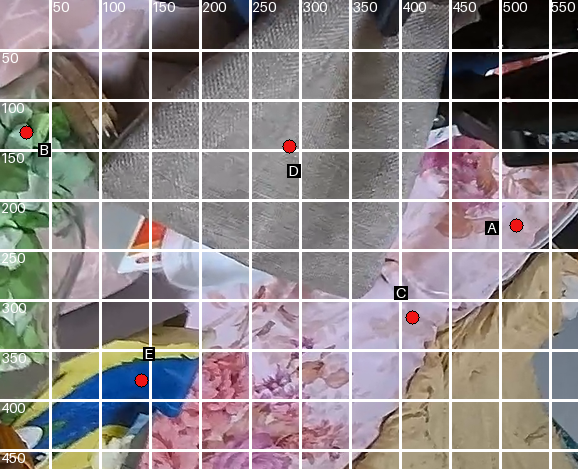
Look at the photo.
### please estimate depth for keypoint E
about 34.6 cm

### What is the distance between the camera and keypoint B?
about 13.9 cm

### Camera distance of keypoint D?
about 16.5 cm

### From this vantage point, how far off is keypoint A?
about 43.0 cm

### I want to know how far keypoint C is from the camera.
about 59.7 cm

